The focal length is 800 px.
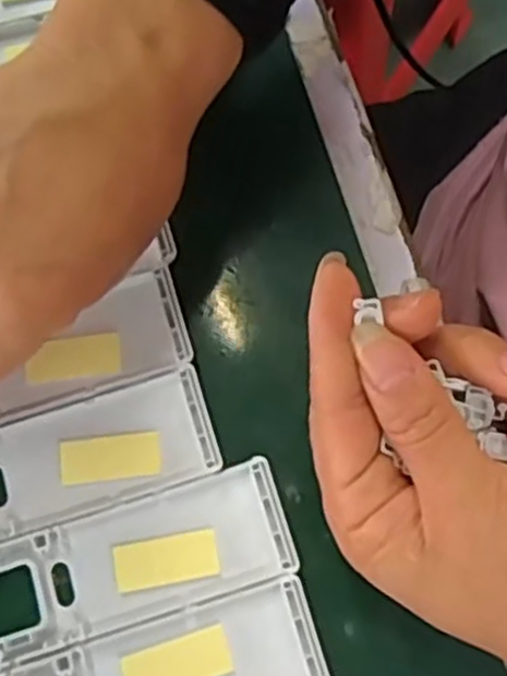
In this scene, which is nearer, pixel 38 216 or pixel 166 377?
pixel 38 216

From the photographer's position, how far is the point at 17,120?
0.217 metres

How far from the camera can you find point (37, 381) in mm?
291

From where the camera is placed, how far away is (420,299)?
0.226m

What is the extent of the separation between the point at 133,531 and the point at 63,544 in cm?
2.5

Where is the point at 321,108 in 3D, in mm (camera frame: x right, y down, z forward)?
(27, -92, 315)

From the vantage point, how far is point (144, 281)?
0.957 feet

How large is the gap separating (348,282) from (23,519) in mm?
142

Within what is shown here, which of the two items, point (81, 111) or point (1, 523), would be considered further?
point (1, 523)

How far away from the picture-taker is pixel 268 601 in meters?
0.268

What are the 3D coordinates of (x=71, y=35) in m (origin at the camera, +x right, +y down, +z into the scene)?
(-0.051, -0.085, 0.221)

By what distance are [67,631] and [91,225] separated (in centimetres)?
13.9

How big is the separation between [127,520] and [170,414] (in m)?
0.039

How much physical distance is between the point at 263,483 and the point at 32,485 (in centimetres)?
8.2

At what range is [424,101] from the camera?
0.517 meters

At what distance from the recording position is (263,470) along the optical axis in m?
0.272

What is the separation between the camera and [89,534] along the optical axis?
10.94 inches

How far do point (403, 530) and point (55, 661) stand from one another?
122mm

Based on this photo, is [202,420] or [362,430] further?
[202,420]

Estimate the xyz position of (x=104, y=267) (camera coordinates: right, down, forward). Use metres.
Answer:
(-0.043, -0.020, 0.229)

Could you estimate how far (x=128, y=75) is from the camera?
0.222m
